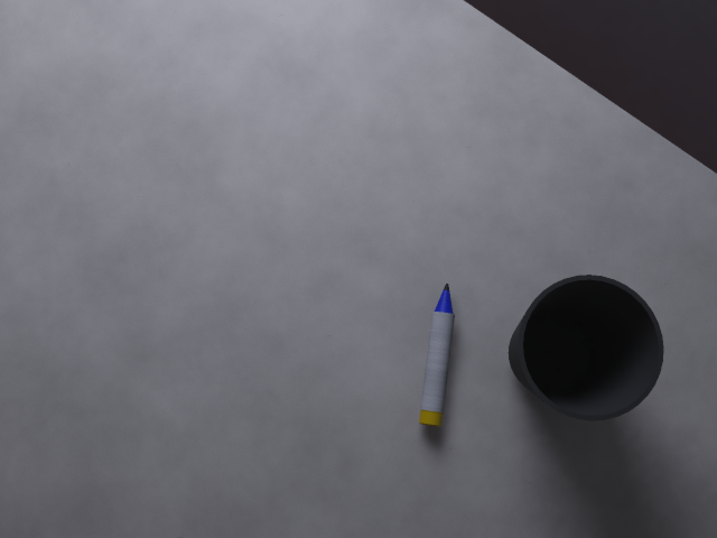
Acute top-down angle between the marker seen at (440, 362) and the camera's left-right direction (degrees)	82
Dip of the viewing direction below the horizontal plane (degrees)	82
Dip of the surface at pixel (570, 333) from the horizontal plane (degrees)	0
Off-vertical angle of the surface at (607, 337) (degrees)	7
